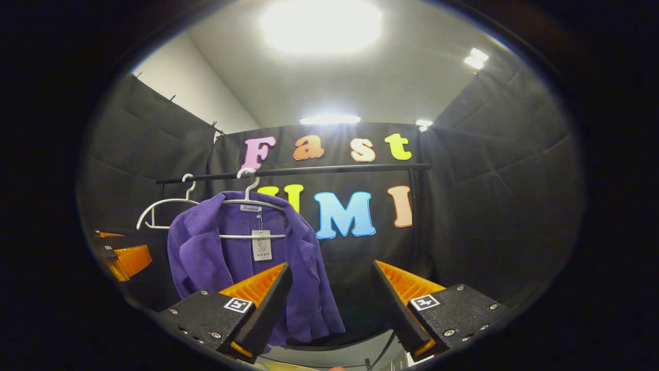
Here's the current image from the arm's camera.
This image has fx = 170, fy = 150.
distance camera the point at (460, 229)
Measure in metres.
The point at (460, 229) sits about 0.654 m away.
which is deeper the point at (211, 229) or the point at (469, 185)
The point at (469, 185), I'd say.
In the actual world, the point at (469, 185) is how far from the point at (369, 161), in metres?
Roughly 0.679 m.
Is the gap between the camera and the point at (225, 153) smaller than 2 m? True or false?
true
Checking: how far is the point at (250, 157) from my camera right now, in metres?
The depth is 1.172 m.
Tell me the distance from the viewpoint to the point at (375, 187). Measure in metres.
Maybe 1.006 m.
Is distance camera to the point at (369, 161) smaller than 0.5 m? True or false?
false
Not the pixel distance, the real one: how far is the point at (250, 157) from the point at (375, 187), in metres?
Roughly 0.957 m in a straight line.
